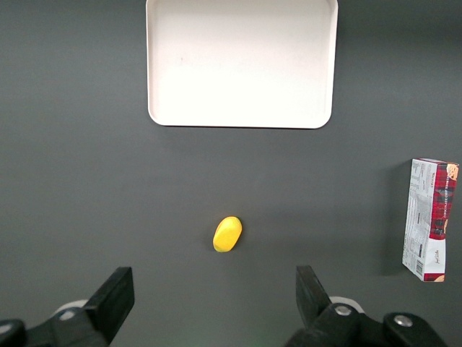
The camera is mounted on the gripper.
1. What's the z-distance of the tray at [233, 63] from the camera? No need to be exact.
22 inches.
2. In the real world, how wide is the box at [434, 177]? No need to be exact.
3 inches.
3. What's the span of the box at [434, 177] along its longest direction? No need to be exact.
9 inches.
